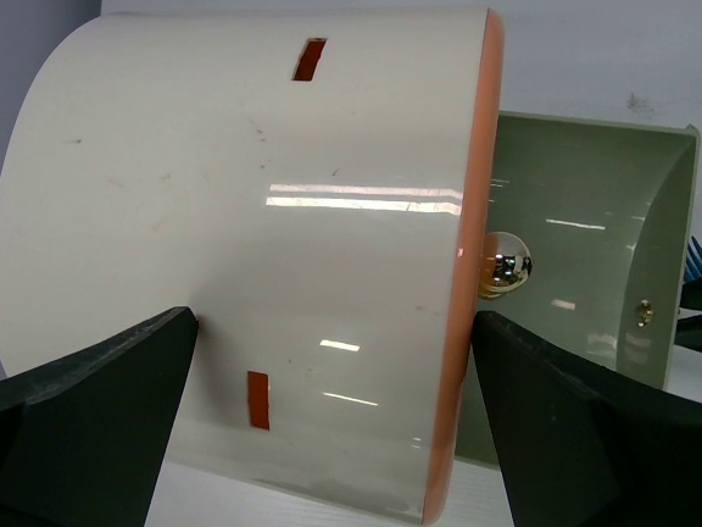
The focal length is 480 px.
Prompt: Would you say the spot at <386, 281> sits under 250mm away from the camera? Return a boolean.
Response: True

Prompt: Is it more than 100mm from the camera to the spot at <324, 22>? Return a boolean.
Response: True

Prompt: quick check: the spot at <400, 148> or the spot at <196, 486> closer to cam? Use a full sentence.
Response: In the depth comparison of the spot at <400, 148> and the spot at <196, 486>, the closer one is the spot at <400, 148>.

Prompt: Compare the depth of the spot at <190, 4> and the spot at <96, 366>. Which is farther? Use a full sentence.
Response: As for the spot at <190, 4> and the spot at <96, 366>, the farther away is the spot at <190, 4>.

Prompt: How far is the spot at <99, 306> from where the picture was taken? Use a full sentence.
Response: The camera is separated from the spot at <99, 306> by 153mm.

